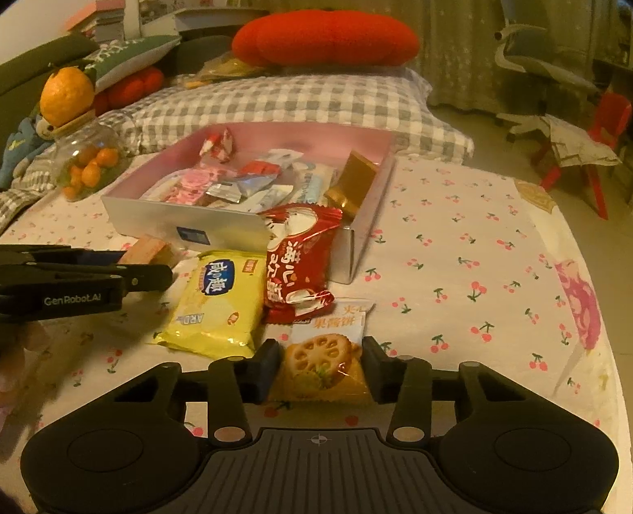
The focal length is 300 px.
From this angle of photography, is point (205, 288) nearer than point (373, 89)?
Yes

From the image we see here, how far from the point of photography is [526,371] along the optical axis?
0.462ft

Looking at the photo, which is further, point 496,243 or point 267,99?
point 267,99

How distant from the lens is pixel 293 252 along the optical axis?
0.553 feet

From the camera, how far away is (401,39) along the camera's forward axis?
43.9 centimetres

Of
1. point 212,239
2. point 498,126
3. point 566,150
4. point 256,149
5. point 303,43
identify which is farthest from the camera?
point 498,126

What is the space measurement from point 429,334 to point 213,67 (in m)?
0.643

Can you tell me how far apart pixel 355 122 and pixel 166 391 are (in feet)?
1.246

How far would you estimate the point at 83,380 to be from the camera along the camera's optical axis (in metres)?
0.148

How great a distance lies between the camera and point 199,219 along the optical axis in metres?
0.213

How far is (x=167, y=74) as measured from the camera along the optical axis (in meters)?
0.761

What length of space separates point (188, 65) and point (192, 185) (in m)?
0.771

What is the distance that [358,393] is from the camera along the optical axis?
0.401 feet

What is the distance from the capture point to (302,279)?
17.1 cm

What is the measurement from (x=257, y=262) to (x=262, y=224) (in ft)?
0.082

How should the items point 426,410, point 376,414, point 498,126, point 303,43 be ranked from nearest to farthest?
point 426,410
point 376,414
point 303,43
point 498,126

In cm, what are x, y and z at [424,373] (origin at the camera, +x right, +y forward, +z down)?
(3.1, 8.0, 3.4)

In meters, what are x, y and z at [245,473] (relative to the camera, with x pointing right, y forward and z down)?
(-0.013, 0.043, 0.038)

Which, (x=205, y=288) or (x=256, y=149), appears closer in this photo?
(x=205, y=288)

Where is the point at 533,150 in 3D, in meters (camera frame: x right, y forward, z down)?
(1.150, 1.249, -0.582)

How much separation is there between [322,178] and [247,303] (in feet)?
0.472

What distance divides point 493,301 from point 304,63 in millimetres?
493

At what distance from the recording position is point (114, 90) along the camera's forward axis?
59.6 centimetres
